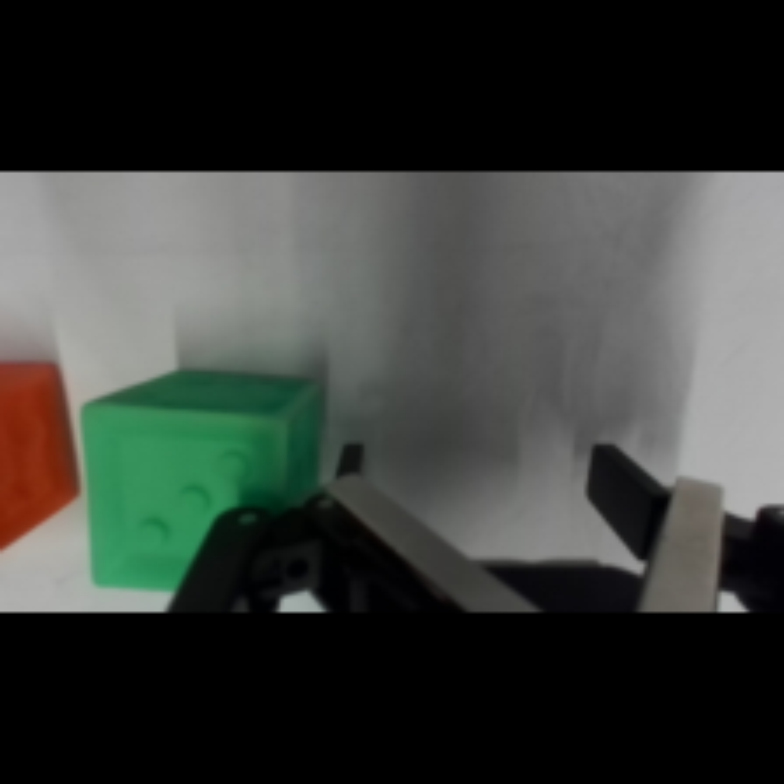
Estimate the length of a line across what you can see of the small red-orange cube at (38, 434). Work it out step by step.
Actual span ≈ 5.2 cm
Opposite edges: (38, 365), (38, 523)
Span in pixels = 523 - 365 = 158 px
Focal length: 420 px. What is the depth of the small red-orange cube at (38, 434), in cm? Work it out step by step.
Depth = focal length × actual span / span in pixels = 420 × 5.2 / 158 = 13.8 cm
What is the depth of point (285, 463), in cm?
11.3
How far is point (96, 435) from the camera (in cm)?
11.0
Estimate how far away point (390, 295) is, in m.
0.147
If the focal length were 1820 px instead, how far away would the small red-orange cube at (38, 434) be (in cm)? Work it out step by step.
Depth = focal length × actual span / span in pixels = 1820 × 5.2 / 158 = 59.9 cm
